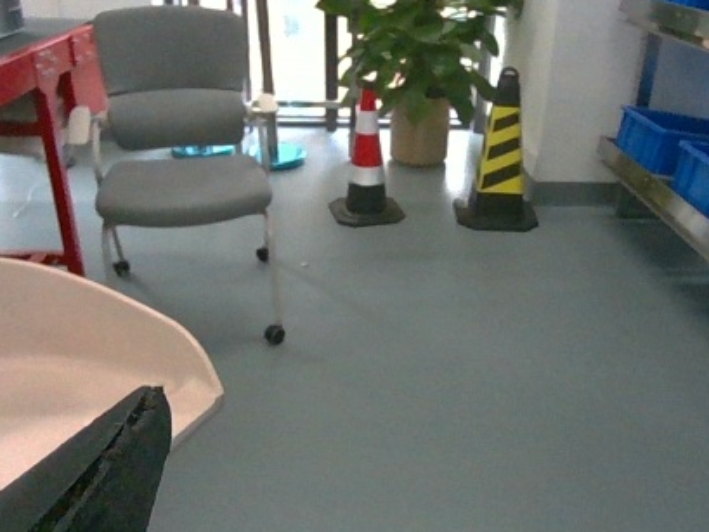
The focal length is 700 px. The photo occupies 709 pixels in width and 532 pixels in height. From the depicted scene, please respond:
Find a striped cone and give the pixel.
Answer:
(498, 155)

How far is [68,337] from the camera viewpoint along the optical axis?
1.115ft

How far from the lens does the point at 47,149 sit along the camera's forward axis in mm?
2113

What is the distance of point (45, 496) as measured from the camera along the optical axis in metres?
0.076

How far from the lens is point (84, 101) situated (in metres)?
2.311

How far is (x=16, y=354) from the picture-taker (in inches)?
13.44

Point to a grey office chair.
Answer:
(177, 122)

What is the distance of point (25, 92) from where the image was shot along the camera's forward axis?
1908 mm

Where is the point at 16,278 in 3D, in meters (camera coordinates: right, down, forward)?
(-0.162, 0.006, 0.339)

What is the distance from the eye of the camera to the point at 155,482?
9.8 cm

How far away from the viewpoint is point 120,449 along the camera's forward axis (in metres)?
0.084
